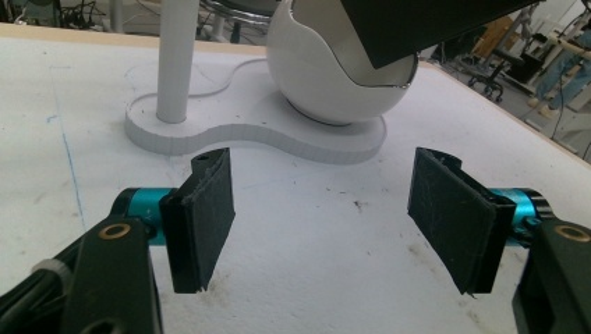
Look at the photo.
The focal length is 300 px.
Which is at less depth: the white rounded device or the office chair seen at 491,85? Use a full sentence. Of the two, the white rounded device and the office chair seen at 491,85, the one nearest the camera is the white rounded device.
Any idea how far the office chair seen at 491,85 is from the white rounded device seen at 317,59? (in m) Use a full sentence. A string stretched from the office chair seen at 491,85 to the white rounded device seen at 317,59 would measure 4.080 metres.
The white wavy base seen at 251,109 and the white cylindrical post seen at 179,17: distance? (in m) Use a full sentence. The 3D distance between the white wavy base seen at 251,109 and the white cylindrical post seen at 179,17 comes to 0.101 metres.
